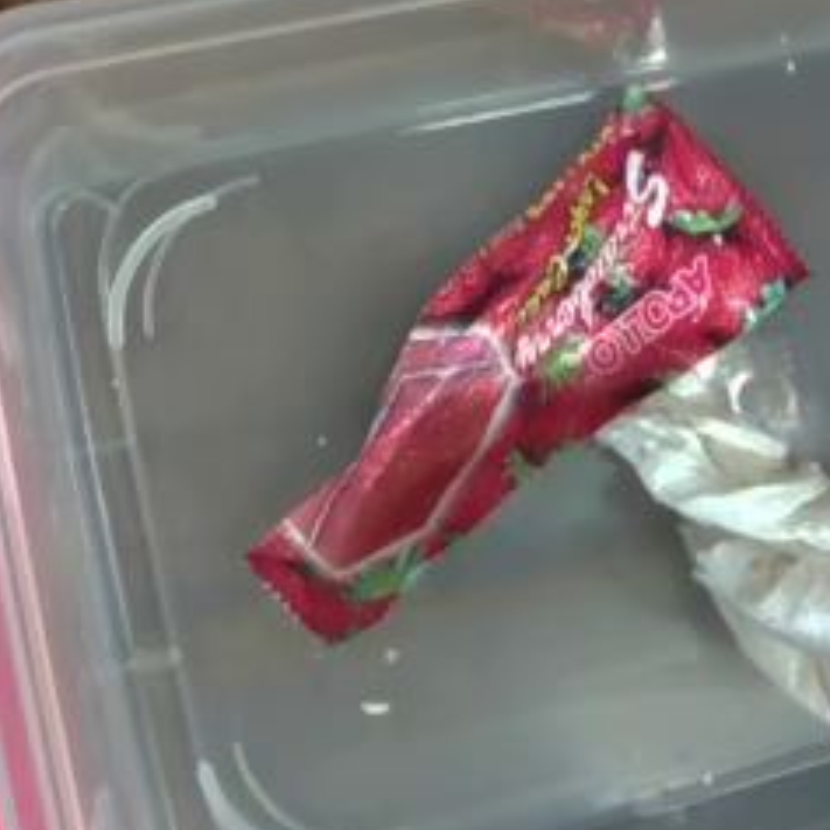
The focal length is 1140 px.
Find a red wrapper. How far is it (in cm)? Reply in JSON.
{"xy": [642, 264], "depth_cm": 25.1}
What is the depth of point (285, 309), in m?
0.252
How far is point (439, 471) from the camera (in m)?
0.235
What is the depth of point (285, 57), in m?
0.180
